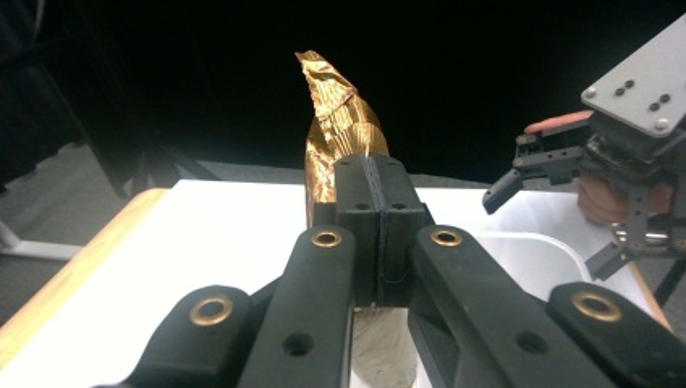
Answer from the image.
- How far is the point at <156, 233> from me, looking through this camera?
Options: 0.27 meters | 0.41 meters | 0.63 meters | 0.97 meters
- 0.41 meters
- Depth of the point at <186, 97> from the viewer?
Options: 2.73 meters | 4.04 meters | 1.85 meters | 1.26 meters
- 1.26 meters
- Which one is deeper in the image, the point at <217, 183> or the point at <201, 107>?
Options: the point at <217, 183> | the point at <201, 107>
- the point at <201, 107>
- Which of the point at <390, 257> or the point at <16, 295> is the shorter distance from the camera?
Options: the point at <390, 257> | the point at <16, 295>
- the point at <390, 257>
- Calculate the distance from the point at <16, 295> to the point at <186, 97>.
Options: 0.52 meters | 0.93 meters
- 0.93 meters
